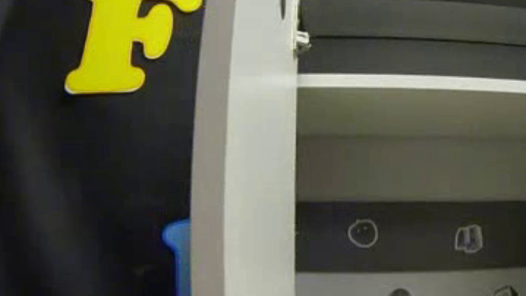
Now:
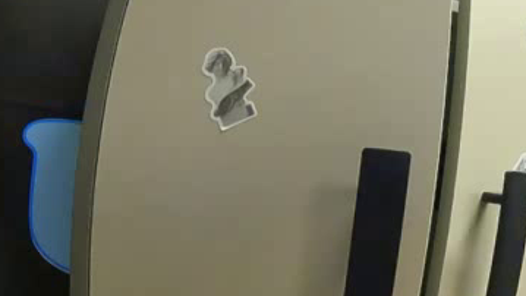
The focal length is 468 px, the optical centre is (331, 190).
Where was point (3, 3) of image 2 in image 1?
[120, 113]
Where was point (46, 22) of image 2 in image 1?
[164, 128]
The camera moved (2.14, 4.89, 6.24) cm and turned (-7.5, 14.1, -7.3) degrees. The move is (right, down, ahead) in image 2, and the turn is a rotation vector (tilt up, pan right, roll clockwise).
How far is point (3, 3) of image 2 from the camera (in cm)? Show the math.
Match in image 1: (120, 113)
Lens distortion: too large to triangulate
Estimated depth ≈ 69.3 cm
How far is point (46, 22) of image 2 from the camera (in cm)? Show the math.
Match in image 1: (164, 128)
Lens distortion: too large to triangulate
Estimated depth ≈ 74.2 cm
